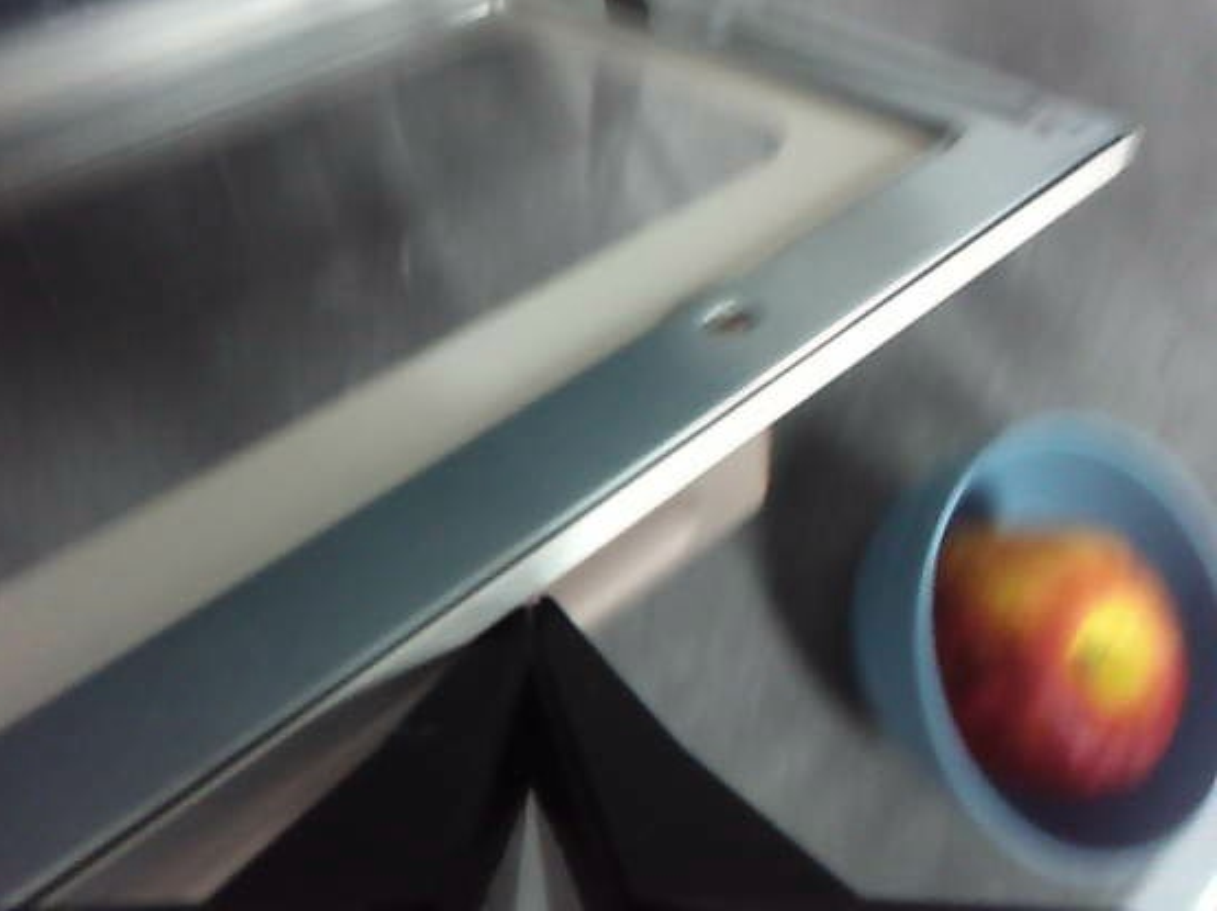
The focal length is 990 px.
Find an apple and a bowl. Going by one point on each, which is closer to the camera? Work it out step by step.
Apple: pixel (1057, 631), depth ≈ 26.9 cm
Bowl: pixel (1073, 470), depth ≈ 31.3 cm
Comparison: 26.9 < 31.3
Answer: apple
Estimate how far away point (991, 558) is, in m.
0.29
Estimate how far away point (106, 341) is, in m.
0.18
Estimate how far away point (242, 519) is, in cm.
12.6
